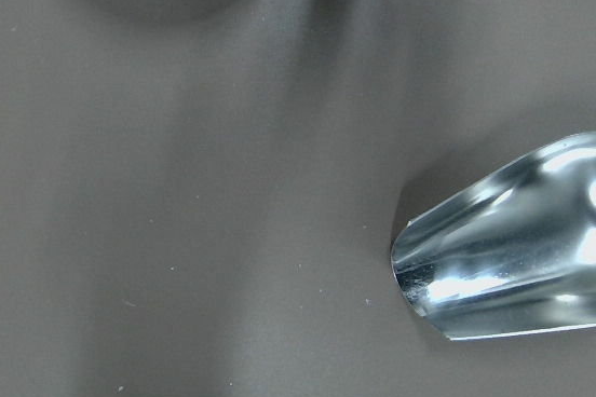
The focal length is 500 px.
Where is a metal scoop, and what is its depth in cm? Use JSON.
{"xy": [496, 261], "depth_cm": 27.0}
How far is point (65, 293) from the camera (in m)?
0.294
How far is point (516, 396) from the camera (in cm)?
29.0
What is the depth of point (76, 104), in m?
0.295
